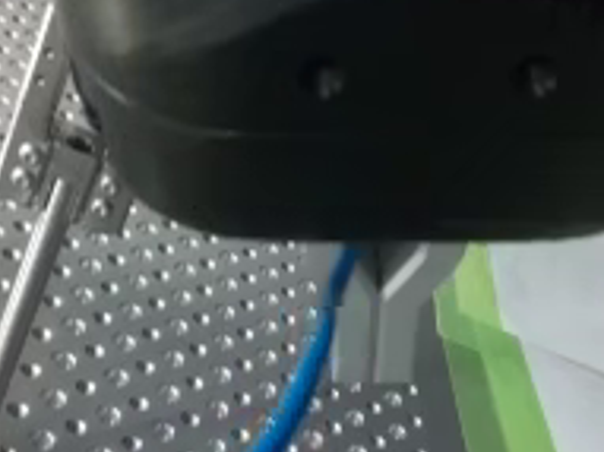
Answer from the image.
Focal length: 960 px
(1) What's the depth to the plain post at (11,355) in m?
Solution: 0.263 m
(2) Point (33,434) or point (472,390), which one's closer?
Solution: point (33,434)
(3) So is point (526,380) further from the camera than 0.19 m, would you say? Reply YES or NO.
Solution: YES
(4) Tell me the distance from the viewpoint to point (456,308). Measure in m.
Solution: 0.501 m
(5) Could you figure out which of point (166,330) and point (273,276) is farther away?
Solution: point (273,276)
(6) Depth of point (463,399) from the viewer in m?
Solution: 0.436 m
